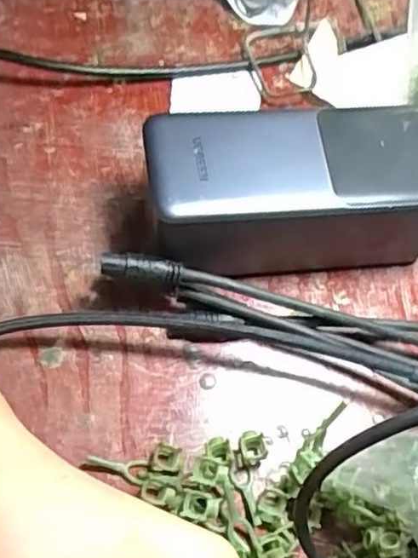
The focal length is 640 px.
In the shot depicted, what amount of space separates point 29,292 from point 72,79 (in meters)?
0.119

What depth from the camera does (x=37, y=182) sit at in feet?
1.039

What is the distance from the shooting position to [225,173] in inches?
10.55

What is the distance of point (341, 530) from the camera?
0.788ft

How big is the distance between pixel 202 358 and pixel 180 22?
7.66 inches

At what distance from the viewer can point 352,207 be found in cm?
27.0

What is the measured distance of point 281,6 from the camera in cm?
38.6

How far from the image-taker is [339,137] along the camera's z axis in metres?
0.285

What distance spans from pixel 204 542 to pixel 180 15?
0.298 metres

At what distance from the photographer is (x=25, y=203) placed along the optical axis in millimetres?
310

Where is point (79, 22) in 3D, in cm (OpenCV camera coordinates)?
(-6.8, -13.1, 36.8)

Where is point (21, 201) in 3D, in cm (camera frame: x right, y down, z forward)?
(-8.7, -3.3, 31.1)

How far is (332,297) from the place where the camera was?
0.304 m

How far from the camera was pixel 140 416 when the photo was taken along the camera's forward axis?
0.876ft

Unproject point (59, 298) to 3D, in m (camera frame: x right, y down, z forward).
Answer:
(-0.067, 0.011, 0.291)

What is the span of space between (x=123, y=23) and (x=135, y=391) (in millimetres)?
207
